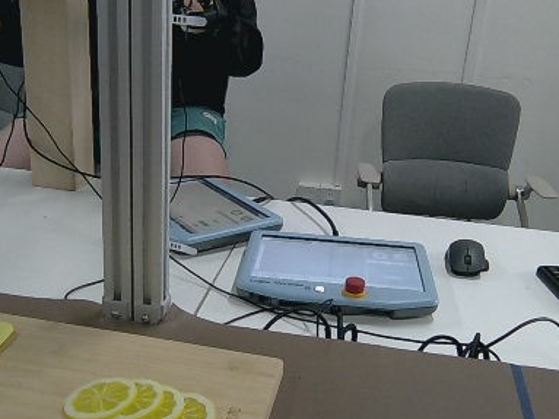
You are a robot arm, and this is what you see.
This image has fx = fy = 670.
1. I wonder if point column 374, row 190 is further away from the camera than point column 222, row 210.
yes
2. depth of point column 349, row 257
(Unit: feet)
3.6 feet
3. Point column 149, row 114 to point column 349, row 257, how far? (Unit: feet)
1.8 feet
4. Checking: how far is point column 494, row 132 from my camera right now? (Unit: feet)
7.1 feet
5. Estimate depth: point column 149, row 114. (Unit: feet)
2.1 feet
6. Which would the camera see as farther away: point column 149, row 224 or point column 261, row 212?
point column 261, row 212
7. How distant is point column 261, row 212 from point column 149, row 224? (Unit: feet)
1.9 feet
